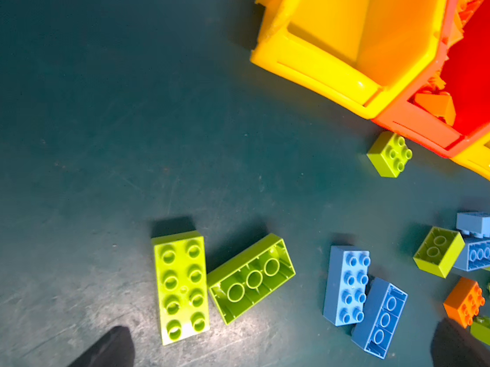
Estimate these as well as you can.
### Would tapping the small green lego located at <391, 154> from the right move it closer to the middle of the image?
Yes.

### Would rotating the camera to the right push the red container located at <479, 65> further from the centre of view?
No.

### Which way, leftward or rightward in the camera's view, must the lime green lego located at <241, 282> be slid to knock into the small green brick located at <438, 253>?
Rightward.

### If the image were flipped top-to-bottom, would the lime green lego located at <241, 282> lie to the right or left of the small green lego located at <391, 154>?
Left.

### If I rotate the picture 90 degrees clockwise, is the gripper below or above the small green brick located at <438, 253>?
Above.

